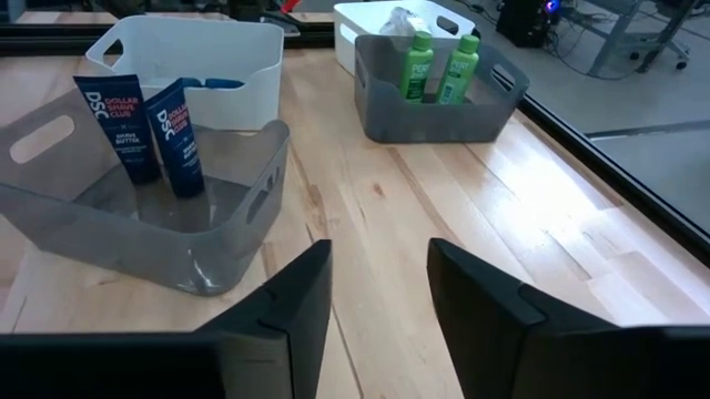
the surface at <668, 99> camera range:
2.708 m
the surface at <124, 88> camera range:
0.290 m
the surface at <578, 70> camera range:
2.980 m
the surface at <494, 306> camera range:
0.072 m
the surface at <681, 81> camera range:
2.985 m
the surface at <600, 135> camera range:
2.222 m
